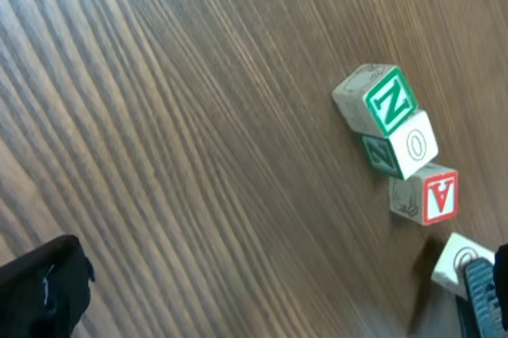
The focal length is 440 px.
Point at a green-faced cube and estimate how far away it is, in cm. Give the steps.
Pixel: (373, 96)
Edges: (349, 123), (403, 75)
Apparent span = sqrt((403 - 349)^2 + (123 - 75)^2) = 72 px
Physical span ≈ 4.1 cm
Depth = focal length * physical span / apparent span = 440 * 4.1 / 72 = 25.1 cm
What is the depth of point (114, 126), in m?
0.196
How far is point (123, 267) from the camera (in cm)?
20.4
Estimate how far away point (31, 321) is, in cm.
8.0
